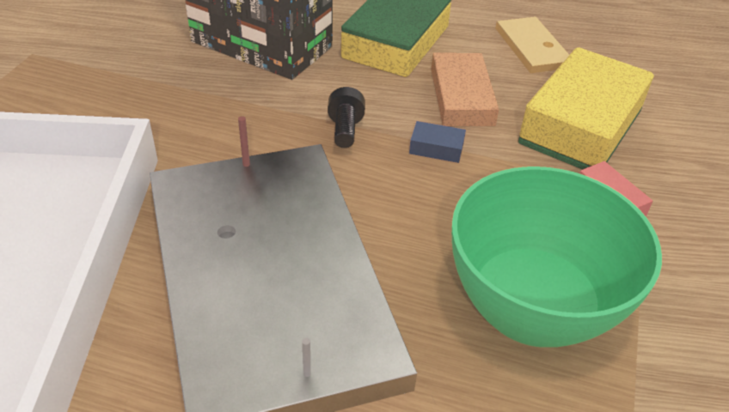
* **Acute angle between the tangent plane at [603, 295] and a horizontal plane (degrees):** 58
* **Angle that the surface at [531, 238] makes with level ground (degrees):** 59
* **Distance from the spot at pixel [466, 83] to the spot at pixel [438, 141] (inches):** 3.2
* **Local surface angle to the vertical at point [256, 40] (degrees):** 0
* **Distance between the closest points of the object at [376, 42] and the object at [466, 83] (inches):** 0.5
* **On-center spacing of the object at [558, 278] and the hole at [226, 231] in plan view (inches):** 8.1
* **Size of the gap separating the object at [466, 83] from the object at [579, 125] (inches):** 0.9
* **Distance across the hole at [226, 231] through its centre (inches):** 0.5
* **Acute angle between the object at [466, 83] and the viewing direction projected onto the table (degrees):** 5
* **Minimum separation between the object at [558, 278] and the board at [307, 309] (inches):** 1.8
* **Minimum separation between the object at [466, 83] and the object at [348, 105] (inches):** 2.5
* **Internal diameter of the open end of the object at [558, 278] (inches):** 4.6
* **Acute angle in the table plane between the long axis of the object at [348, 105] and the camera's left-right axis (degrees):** 89
